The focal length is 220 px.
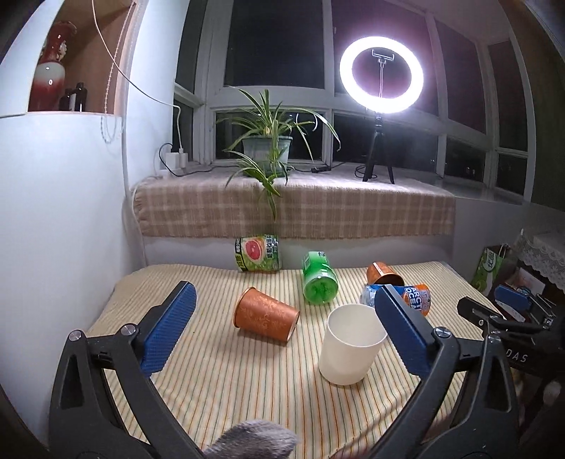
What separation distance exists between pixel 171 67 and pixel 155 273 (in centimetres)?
71.8

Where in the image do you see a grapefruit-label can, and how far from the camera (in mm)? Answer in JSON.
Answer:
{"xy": [257, 254], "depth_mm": 463}

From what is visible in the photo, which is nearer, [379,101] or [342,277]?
[342,277]

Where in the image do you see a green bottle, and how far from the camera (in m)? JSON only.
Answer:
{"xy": [319, 282], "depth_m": 0.371}

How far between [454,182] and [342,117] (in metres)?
1.024

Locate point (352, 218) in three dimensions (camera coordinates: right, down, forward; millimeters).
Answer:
(171, -12, 519)

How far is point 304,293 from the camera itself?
379mm

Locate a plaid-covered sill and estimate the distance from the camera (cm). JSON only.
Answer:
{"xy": [292, 208], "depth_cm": 50.6}

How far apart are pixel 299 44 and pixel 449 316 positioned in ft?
4.721

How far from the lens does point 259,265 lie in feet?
1.538

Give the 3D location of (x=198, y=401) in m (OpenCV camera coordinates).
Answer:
(-0.104, 0.219, 0.185)

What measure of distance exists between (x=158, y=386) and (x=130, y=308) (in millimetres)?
191

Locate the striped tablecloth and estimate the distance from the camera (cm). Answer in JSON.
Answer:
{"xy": [219, 381], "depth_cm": 22.2}

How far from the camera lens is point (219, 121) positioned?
1.089 m

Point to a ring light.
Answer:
[381, 73]

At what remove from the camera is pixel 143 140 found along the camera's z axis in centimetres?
51.4

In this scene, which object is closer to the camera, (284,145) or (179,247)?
(179,247)

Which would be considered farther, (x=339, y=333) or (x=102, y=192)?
(x=102, y=192)

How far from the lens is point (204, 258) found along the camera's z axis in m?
0.534

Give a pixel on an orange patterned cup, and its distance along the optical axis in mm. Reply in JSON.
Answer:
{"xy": [265, 315], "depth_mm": 288}

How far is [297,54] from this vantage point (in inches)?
39.27

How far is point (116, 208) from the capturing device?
0.427 meters

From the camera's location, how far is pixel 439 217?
53.0cm
